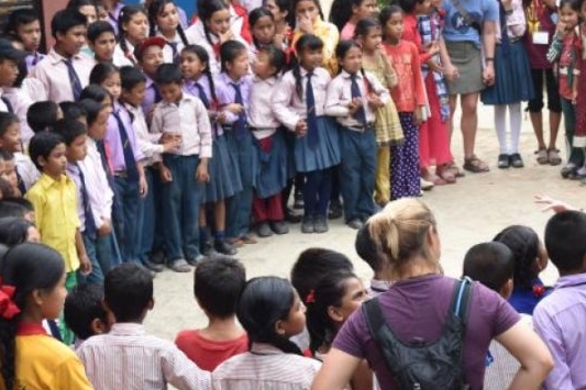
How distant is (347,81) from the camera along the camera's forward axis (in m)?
9.31

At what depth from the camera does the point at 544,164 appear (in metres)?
10.9

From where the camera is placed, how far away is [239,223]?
930cm

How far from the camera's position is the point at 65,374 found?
4.27 m

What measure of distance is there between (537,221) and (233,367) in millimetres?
5457

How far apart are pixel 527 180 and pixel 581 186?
1.44 feet

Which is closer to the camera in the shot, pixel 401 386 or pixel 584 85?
pixel 401 386

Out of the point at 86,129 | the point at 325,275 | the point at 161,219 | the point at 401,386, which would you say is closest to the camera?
the point at 401,386

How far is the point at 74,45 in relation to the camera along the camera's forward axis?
8367 mm

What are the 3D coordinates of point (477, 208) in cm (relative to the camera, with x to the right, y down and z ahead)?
(129, 9, 984)

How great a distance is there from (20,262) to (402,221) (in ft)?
3.84

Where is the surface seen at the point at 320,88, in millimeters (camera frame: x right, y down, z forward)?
(181, -703, 9308)

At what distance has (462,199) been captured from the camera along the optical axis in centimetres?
1009

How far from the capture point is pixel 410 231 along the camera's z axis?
399cm

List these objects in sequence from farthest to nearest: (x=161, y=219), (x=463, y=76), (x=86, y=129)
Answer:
(x=463, y=76)
(x=161, y=219)
(x=86, y=129)

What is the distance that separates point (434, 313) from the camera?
3.94 m

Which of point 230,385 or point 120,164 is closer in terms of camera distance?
point 230,385

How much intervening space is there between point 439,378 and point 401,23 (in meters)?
6.06

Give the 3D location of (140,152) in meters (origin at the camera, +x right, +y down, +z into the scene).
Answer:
(-0.89, -0.25, 8.35)

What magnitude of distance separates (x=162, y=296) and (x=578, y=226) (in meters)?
4.38

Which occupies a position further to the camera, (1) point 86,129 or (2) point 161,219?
(2) point 161,219

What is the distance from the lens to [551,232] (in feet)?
14.5

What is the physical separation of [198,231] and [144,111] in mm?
901
